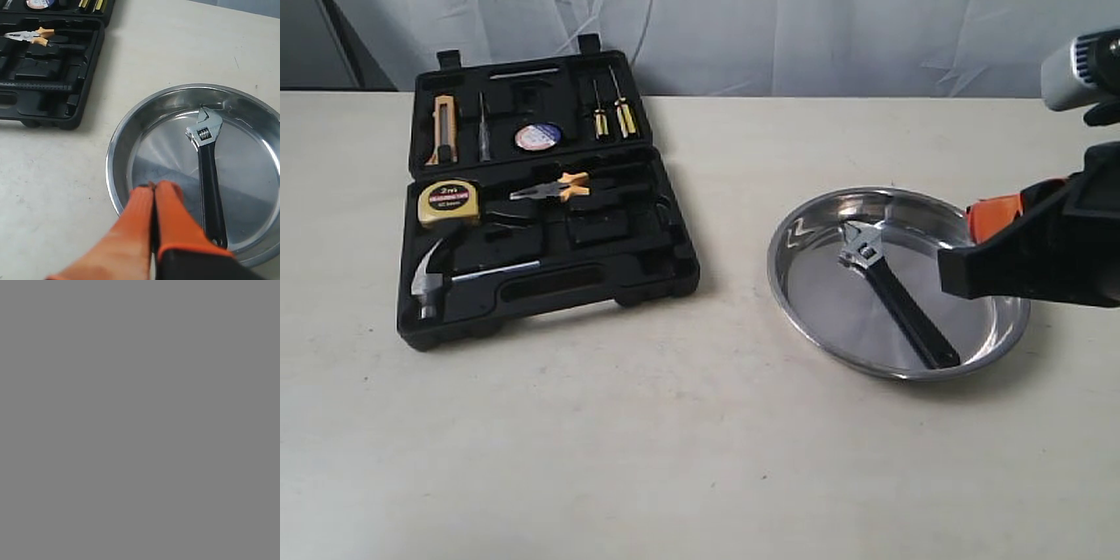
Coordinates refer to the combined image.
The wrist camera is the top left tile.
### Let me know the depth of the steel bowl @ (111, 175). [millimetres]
Somewhere near 338 millimetres.

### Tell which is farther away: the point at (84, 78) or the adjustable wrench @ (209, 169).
The point at (84, 78) is farther.

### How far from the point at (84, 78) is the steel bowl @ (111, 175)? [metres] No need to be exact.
Roughly 0.16 metres.

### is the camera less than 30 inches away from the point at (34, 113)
Yes

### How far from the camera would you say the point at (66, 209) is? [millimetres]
The camera is 356 millimetres from the point at (66, 209).

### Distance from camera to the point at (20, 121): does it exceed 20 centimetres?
Yes

